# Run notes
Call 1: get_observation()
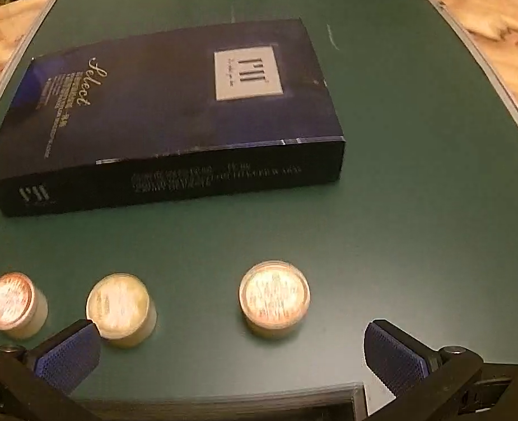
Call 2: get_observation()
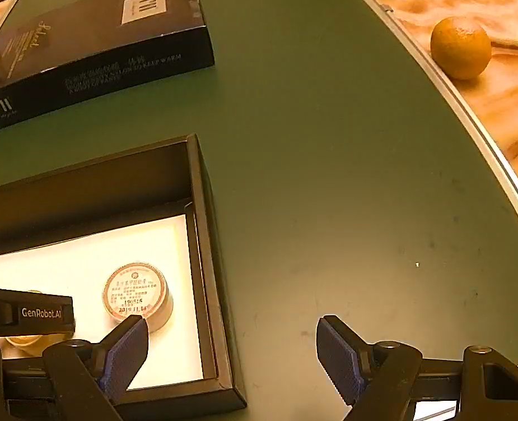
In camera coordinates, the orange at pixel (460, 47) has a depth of 34.9 centimeters.
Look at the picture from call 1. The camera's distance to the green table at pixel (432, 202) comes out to 30.4 centimeters.
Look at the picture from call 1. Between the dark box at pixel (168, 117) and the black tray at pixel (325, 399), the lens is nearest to the black tray.
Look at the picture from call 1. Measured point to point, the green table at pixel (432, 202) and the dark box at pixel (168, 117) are 20.9 centimeters apart.
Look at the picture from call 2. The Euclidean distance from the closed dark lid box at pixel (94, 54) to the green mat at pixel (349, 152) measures 25.7 centimeters.
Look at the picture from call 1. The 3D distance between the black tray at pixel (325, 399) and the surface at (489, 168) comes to 25.8 centimeters.
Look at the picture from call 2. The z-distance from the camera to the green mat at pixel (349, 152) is 32.6 centimeters.
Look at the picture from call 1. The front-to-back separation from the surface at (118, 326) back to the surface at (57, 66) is 11.4 centimeters.
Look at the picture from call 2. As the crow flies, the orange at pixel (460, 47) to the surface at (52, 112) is 42.0 centimeters.
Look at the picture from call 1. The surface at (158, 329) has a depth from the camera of 25.5 centimeters.
